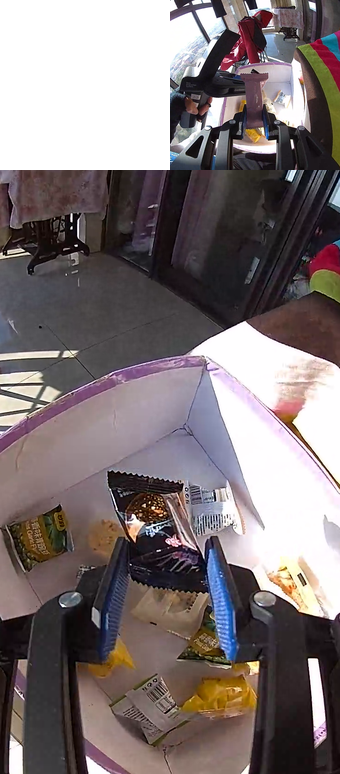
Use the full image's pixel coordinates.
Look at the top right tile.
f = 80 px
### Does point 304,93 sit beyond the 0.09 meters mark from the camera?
Yep.

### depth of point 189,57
~0.686 meters.

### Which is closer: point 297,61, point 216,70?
Point 216,70.

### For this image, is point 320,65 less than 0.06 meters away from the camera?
Nope.

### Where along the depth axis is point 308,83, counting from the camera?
~0.123 meters.

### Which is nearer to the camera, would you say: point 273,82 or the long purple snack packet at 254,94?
The long purple snack packet at 254,94.

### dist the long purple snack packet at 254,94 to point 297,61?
~0.172 meters.

